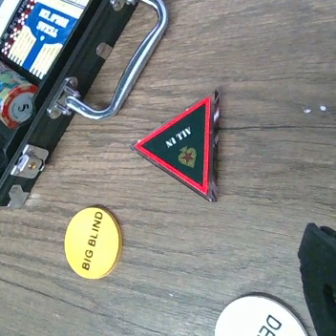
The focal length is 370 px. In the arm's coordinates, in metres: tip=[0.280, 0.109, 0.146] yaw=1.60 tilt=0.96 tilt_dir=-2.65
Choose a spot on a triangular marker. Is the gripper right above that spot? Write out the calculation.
Triangular marker: at (185, 143)
Where the gripper would land: (262, 257)
Offset right in the picture: about -0.035 m
Offset up in the picture: about 0.067 m
Picture right, in the arm's axes = (cos(yaw), sin(yaw)) = (cos(1.60), sin(1.60)) = (-0.029, 1.000)
Picture up, in the arm's axes = (-sin(yaw), cos(yaw)) = (-1.000, -0.029)
Move = offset right * picture right + offset up * picture up = -0.035 * (-0.029, 1.000) + 0.067 * (-1.000, -0.029) = (-0.066, -0.037) m
Target = tip + move = (0.280, 0.109) + (-0.066, -0.037) = (0.214, 0.072) m
Length of the move = sqrt((-0.066)^2 + (-0.037)^2) = 0.076 m
Lined up (within 0.02 m)? 0.076 >= 0.02, so no
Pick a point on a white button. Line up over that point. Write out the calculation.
White button: at (261, 326)
Where the gripper would land: (262, 257)
Offset right in the picture: about -0.004 m
Offset up in the picture: about -0.033 m
Picture right, in the arm's axes = (cos(yaw), sin(yaw)) = (cos(1.60), sin(1.60)) = (-0.029, 1.000)
Picture up, in the arm's axes = (-sin(yaw), cos(yaw)) = (-1.000, -0.029)
Move = offset right * picture right + offset up * picture up = -0.004 * (-0.029, 1.000) + (-0.033) * (-1.000, -0.029) = (0.033, -0.003) m
Target = tip + move = (0.280, 0.109) + (0.033, -0.003) = (0.313, 0.106) m
Length of the move = sqrt(0.033^2 + (-0.003)^2) = 0.033 m
Already lined up (within 0.02 m)? 0.033 >= 0.02, so no
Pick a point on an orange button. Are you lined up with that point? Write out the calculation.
Orange button: at (92, 241)
Where the gripper would land: (262, 257)
Offset right in the picture: about -0.113 m
Offset up in the picture: about 0.011 m
Picture right, in the arm's axes = (cos(yaw), sin(yaw)) = (cos(1.60), sin(1.60)) = (-0.029, 1.000)
Picture up, in the arm's axes = (-sin(yaw), cos(yaw)) = (-1.000, -0.029)
Move = offset right * picture right + offset up * picture up = -0.113 * (-0.029, 1.000) + 0.011 * (-1.000, -0.029) = (-0.008, -0.113) m
Target = tip + move = (0.280, 0.109) + (-0.008, -0.113) = (0.272, -0.004) m
Length of the move = sqrt((-0.008)^2 + (-0.113)^2) = 0.113 m
Lined up (within 0.02 m)? 0.113 >= 0.02, so no
